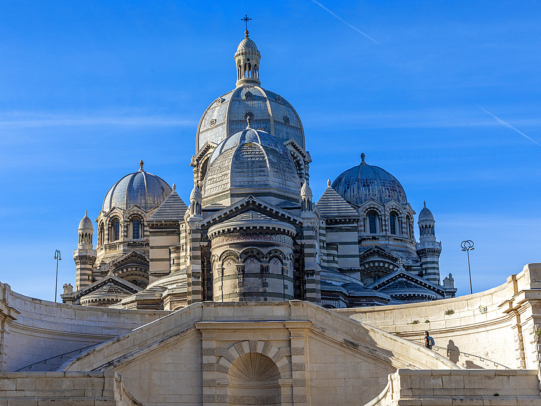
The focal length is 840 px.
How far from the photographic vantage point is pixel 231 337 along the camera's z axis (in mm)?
30272

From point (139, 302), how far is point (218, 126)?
16.7 m

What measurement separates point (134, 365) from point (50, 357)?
3497 mm

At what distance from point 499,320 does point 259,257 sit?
1667cm

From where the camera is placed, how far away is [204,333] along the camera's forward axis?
98.6 ft

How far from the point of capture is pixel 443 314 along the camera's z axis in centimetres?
3199

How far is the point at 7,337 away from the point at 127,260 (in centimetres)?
3539

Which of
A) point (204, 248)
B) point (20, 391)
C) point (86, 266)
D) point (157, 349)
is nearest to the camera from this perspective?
point (20, 391)

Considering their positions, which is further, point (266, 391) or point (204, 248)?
point (204, 248)

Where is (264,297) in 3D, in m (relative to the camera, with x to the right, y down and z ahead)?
(-0.29, 4.81, 42.66)

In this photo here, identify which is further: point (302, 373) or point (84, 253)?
point (84, 253)

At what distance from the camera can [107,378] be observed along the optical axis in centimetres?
2512

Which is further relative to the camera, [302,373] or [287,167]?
[287,167]

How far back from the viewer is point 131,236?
223 ft

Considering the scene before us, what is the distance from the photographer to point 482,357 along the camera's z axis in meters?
30.0

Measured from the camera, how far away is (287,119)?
60854mm

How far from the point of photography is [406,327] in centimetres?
3279

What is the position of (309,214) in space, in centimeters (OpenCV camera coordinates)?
(215, 63, 4589)

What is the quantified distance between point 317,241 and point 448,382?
91.5ft

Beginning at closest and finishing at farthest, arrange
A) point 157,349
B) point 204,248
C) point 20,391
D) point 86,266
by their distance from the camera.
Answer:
point 20,391 → point 157,349 → point 204,248 → point 86,266

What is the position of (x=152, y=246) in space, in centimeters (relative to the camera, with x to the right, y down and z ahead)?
(-777, 284, 5492)

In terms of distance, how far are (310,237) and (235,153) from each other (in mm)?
7355

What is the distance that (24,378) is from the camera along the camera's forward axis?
82.7 ft
